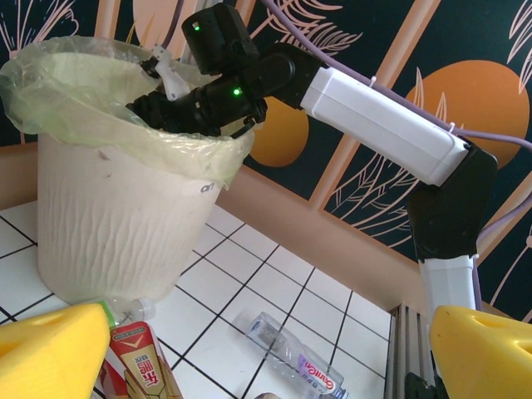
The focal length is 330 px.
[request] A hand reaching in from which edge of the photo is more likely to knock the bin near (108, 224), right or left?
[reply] left
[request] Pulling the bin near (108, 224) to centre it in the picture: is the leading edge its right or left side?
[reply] right
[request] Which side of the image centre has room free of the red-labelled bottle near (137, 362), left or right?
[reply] right
